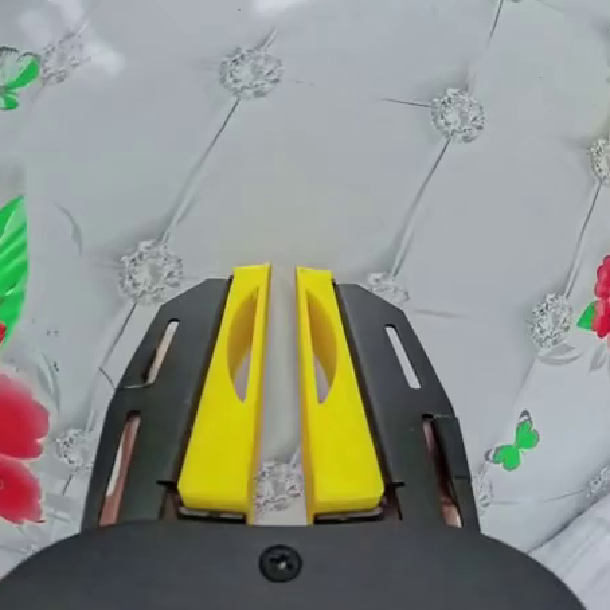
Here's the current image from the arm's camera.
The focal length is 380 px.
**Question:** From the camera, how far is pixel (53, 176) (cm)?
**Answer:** 17.4 centimetres

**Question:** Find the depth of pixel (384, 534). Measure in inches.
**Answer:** 2.1 inches

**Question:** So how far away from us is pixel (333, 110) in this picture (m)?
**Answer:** 0.184 metres

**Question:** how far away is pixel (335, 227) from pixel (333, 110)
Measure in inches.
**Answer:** 2.5 inches

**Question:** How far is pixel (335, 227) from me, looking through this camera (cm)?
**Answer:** 19.1 centimetres

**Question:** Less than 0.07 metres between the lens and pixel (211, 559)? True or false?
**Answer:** true

